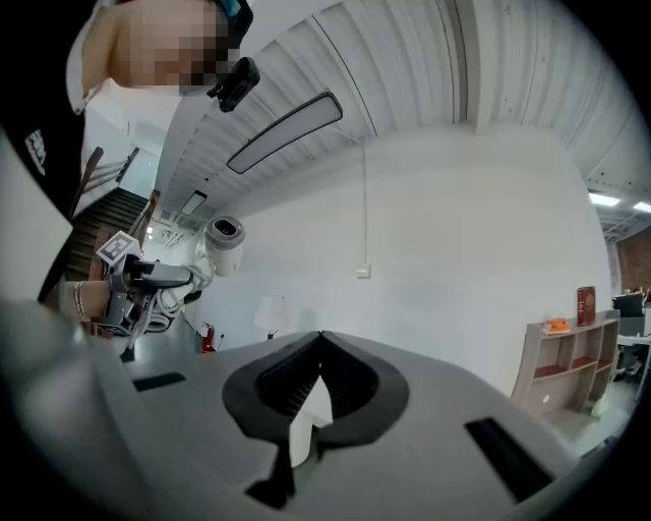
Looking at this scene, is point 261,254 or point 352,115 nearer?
point 352,115

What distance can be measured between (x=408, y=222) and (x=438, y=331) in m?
0.670

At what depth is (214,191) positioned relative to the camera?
2.872 m

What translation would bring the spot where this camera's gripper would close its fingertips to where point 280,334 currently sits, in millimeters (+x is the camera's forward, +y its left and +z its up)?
(1153, 382, -627)

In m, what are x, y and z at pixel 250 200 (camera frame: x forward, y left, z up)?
(2.482, 1.291, 0.997)

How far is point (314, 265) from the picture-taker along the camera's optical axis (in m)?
1.254

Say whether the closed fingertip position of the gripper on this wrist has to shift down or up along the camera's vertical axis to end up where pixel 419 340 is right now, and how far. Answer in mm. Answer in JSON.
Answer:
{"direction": "down", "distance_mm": 393}

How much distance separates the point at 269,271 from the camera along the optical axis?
158.2cm

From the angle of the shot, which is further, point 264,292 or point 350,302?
point 264,292

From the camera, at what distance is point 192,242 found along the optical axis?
4626 mm

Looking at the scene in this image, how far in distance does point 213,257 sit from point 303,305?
1.023 m

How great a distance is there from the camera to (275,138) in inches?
42.36

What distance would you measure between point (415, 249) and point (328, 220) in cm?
74.3

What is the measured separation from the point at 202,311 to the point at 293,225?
2.803 meters

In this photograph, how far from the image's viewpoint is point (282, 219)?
67.49 inches

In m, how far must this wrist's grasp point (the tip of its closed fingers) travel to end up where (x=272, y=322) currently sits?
0.804

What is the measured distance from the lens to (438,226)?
2.616 ft

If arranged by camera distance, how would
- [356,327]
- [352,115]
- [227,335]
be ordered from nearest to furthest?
[356,327] → [352,115] → [227,335]

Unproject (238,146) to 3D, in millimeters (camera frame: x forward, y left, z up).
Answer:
(1599, 1113, 1454)

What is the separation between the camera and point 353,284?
3.339 feet

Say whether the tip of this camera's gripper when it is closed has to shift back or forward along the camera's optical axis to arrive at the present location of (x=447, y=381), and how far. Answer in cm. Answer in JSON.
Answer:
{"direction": "back", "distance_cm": 6.1}

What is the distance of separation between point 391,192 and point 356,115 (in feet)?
2.782

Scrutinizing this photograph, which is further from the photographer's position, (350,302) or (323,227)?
(323,227)

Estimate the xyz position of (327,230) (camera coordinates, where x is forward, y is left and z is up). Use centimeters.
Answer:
(128.3, -2.4, 22.8)

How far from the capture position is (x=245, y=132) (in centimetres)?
139.1

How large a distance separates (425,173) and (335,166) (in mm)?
900

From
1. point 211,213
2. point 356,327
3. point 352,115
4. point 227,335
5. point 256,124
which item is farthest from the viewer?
point 211,213
